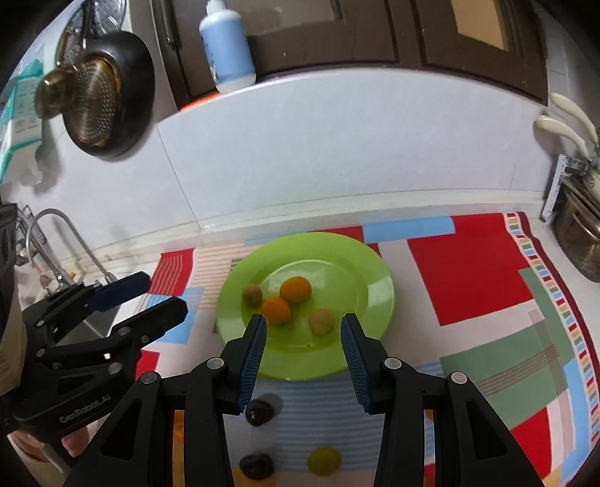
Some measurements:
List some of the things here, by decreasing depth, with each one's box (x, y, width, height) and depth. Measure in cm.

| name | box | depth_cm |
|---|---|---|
| green plate | [216, 233, 178, 148] | 29.5 |
| brown round fruit | [242, 284, 21, 23] | 28.1 |
| orange fruit | [280, 276, 32, 28] | 26.5 |
| orange fruit | [261, 297, 30, 28] | 24.8 |
| brown round fruit | [309, 309, 25, 28] | 23.3 |
| black round fruit | [245, 399, 30, 28] | 17.3 |

